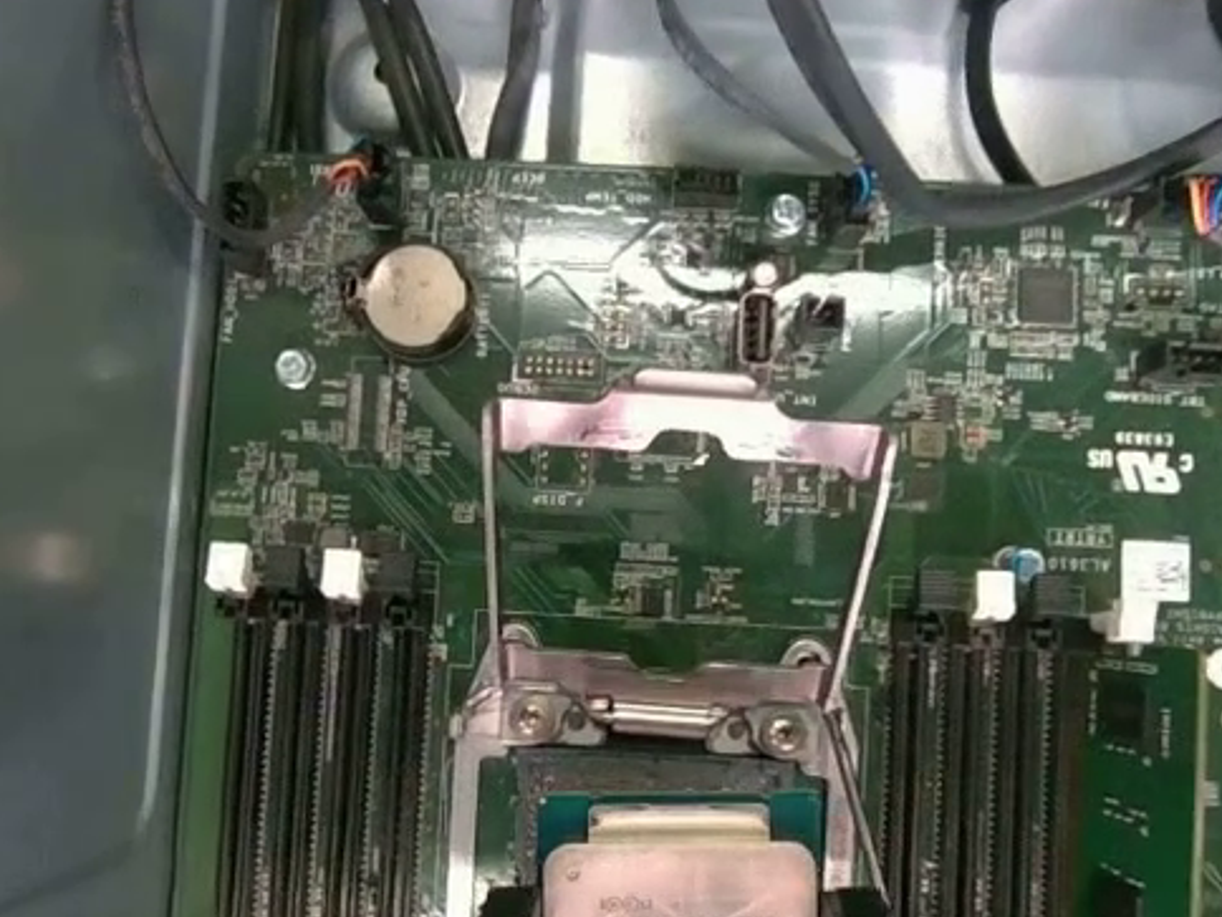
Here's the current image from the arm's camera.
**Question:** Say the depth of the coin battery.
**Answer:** 19.1 cm

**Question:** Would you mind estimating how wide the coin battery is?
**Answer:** 2.2 cm

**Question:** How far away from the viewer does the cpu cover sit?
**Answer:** 14.7 cm

